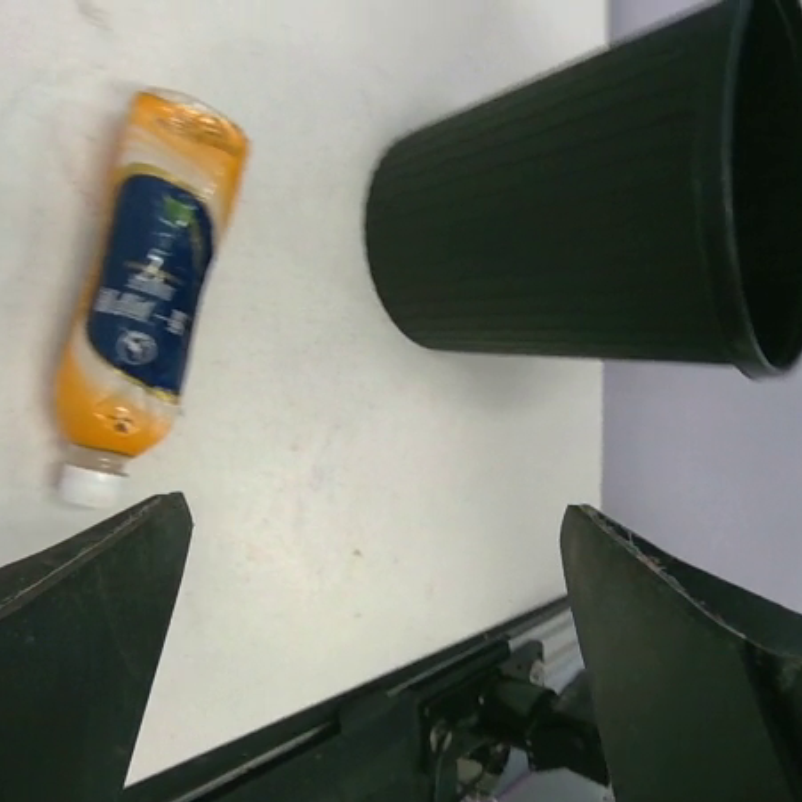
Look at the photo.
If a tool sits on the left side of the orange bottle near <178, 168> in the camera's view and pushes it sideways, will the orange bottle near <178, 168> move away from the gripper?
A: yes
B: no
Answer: B
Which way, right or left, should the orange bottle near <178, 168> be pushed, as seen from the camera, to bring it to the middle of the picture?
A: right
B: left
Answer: A
